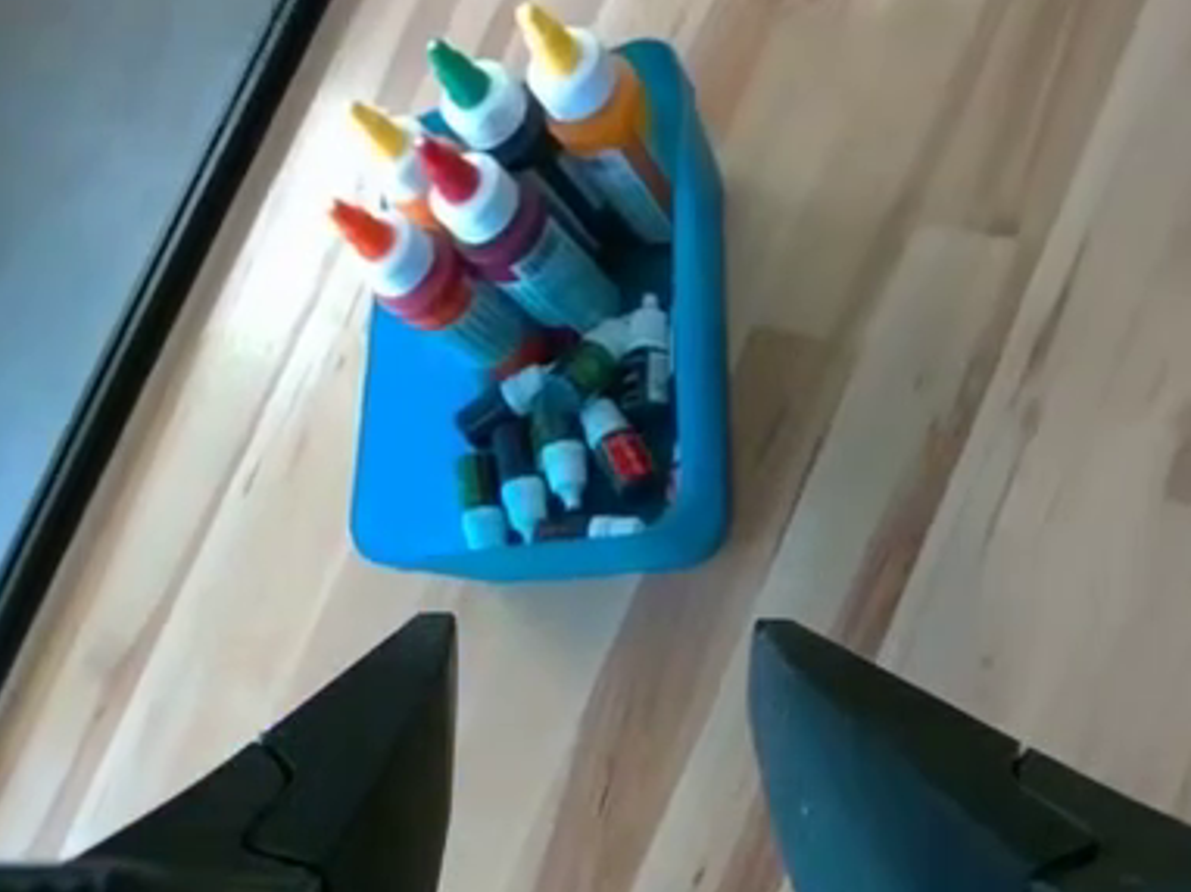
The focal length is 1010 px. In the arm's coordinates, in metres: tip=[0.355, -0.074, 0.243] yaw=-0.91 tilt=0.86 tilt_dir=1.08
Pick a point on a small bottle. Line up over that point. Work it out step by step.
Small bottle: at (587, 82)
Where the gripper would land: (905, 841)
Gap right in the image ≈ -0.052 m
Gap up in the image ≈ 0.229 m
Image right, in the arm's axes = (cos(yaw), sin(yaw)) = (cos(-0.91), sin(-0.91)) = (0.614, -0.790)
Image up, in the arm's axes = (-sin(yaw), cos(yaw)) = (0.790, 0.614)
Move = gap right × image right + gap up × image up = -0.052 × (0.614, -0.790) + 0.229 × (0.790, 0.614) = (0.149, 0.182) m
Target = tip + move = (0.355, -0.074) + (0.149, 0.182) = (0.504, 0.108) m
Length of the move = √(0.149² + 0.182²) = 0.235 m
Lined up to begin with (within 0.02 m)? 0.235 ≥ 0.02, so no
